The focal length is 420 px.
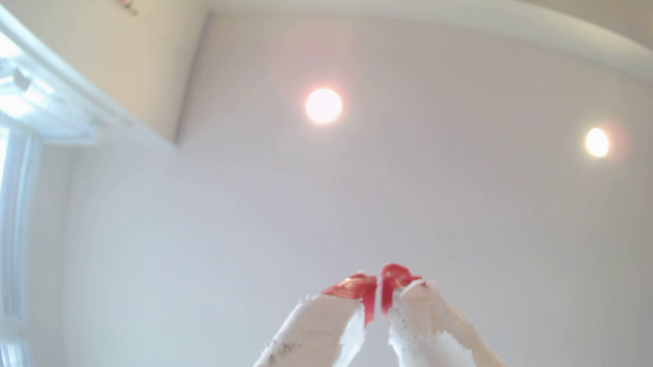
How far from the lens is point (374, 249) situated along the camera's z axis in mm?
1073

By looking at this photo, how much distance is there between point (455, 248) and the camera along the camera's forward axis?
106.3cm

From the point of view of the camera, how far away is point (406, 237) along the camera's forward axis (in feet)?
3.52
